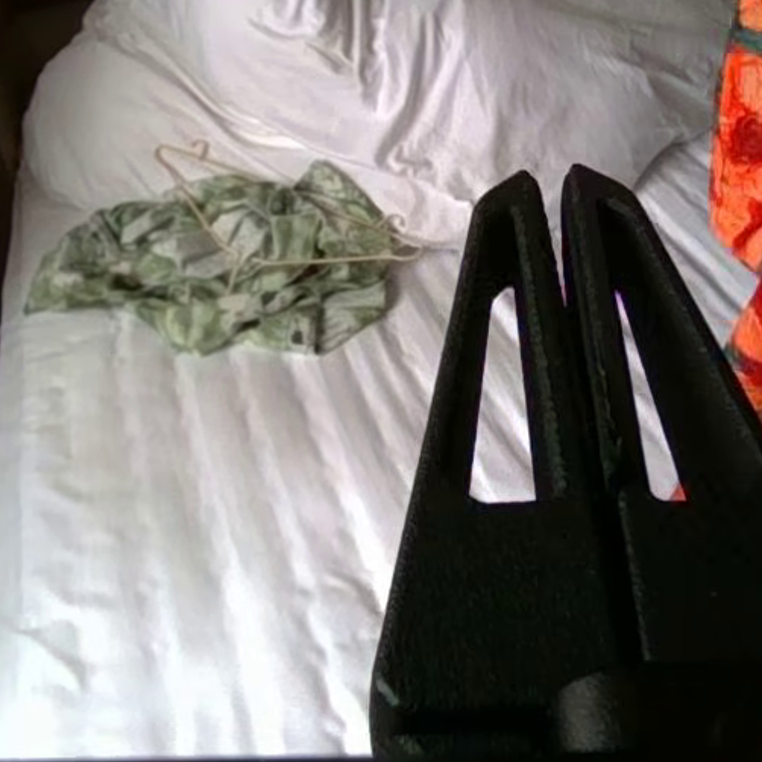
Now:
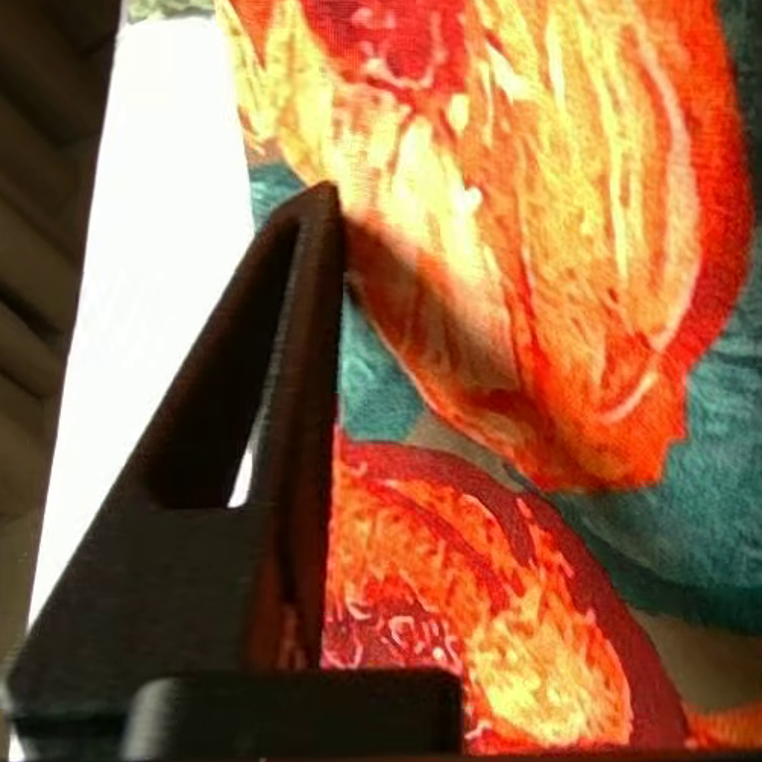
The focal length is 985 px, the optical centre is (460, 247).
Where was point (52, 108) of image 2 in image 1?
out of view
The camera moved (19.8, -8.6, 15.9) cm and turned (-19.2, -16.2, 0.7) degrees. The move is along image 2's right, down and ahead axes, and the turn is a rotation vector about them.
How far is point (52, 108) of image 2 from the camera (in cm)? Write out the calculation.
In image 1: out of view, so can't triangulate
Depth by eye: about 193.2 cm
